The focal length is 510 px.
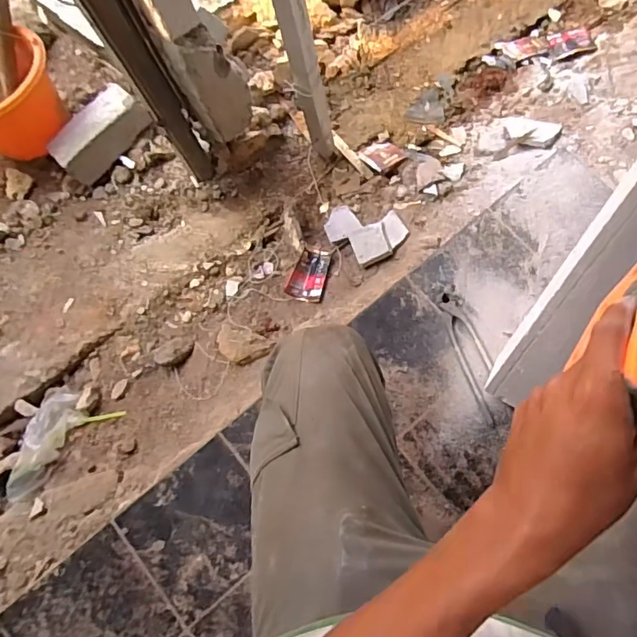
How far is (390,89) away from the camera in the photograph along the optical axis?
1127 mm

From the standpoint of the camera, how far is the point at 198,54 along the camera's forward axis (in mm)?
776

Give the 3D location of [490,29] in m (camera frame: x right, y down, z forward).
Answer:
(0.413, -0.679, 1.140)

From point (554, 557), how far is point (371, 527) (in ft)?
0.774

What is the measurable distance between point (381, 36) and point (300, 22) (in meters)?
0.479

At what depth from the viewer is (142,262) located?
3.559 feet

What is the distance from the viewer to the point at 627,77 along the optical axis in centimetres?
98.7

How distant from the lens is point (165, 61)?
2.694 ft

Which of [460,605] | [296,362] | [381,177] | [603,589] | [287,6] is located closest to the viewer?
[460,605]

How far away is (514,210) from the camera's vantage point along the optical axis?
86.6 centimetres

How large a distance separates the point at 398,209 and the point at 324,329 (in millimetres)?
501

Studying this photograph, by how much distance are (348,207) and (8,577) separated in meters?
0.843

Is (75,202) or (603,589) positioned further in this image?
(75,202)

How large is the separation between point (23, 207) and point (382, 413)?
953 mm

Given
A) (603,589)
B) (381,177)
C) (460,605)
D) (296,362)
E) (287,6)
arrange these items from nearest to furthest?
(460,605)
(603,589)
(296,362)
(287,6)
(381,177)

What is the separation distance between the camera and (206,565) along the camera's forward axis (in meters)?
0.783

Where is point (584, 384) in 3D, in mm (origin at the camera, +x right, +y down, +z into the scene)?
(145, 35, 255)

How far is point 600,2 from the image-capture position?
1.115m

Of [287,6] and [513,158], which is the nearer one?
[287,6]

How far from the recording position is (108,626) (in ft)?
2.563

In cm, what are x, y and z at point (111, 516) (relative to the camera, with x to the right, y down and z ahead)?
(-30.9, 30.7, 84.1)

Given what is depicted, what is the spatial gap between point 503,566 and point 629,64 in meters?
1.148
